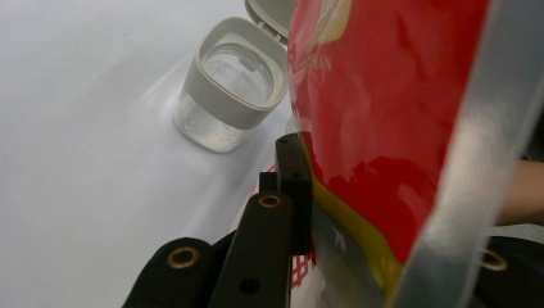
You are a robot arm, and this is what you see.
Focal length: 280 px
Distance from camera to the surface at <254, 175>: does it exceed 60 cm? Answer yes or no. No
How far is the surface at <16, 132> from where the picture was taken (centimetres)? Approx. 21.7 cm
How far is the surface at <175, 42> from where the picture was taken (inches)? Approx. 12.2 in
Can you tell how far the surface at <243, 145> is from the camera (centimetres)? Approx. 30.7 cm
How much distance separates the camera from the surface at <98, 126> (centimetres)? Approx. 24.6 cm
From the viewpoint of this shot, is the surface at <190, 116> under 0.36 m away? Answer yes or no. Yes
